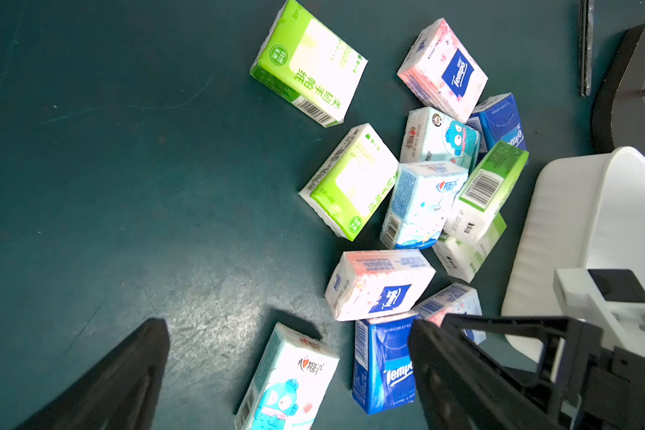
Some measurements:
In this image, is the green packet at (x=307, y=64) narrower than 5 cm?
No
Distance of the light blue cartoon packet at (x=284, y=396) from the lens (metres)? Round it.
0.19 m
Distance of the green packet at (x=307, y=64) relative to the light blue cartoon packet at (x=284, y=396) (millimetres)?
219 mm
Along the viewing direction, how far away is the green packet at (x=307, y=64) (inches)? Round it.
7 in
